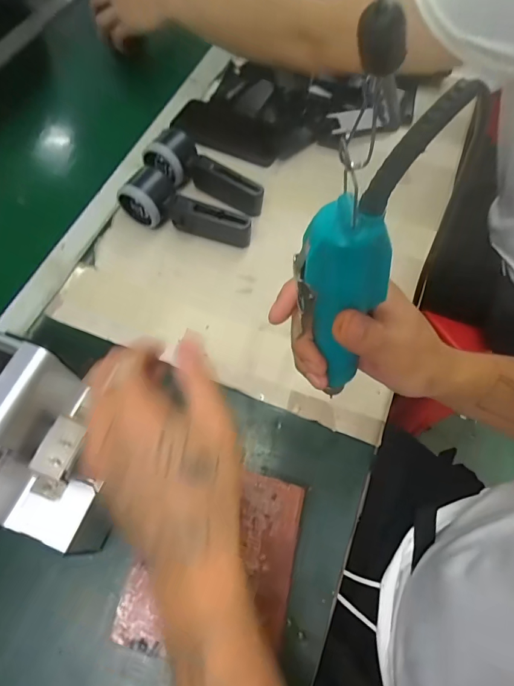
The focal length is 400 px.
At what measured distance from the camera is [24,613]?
0.353m

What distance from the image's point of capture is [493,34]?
431 millimetres

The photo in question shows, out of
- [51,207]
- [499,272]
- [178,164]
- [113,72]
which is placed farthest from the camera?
[51,207]

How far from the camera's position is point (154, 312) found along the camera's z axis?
19.01 inches

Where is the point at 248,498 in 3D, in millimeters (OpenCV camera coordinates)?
(-7, 138, 354)

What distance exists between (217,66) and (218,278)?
1.346 feet

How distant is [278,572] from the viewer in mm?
325

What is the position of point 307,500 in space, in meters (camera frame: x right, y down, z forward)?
(0.051, 0.158, 0.400)

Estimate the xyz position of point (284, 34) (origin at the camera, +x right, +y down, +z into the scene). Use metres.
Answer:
(0.034, -0.379, 0.506)

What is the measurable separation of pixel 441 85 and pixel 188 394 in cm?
69.2

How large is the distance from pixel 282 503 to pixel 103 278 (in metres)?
0.336

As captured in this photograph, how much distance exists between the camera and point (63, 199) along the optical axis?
119.6 centimetres

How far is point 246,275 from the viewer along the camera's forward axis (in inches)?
19.80

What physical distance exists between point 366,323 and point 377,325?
0.046ft

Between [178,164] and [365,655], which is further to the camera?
[178,164]

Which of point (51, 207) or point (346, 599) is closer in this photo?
point (346, 599)

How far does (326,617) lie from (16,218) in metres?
1.247

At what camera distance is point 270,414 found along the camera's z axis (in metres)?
0.427

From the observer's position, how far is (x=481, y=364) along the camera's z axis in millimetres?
317

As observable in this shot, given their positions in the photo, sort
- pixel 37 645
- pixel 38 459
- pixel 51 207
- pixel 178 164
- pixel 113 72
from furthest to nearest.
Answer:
pixel 51 207 > pixel 113 72 > pixel 178 164 > pixel 37 645 > pixel 38 459

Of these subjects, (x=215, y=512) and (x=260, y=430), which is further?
(x=260, y=430)

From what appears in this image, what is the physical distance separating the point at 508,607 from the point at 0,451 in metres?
0.377

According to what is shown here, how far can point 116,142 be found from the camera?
3.698 feet
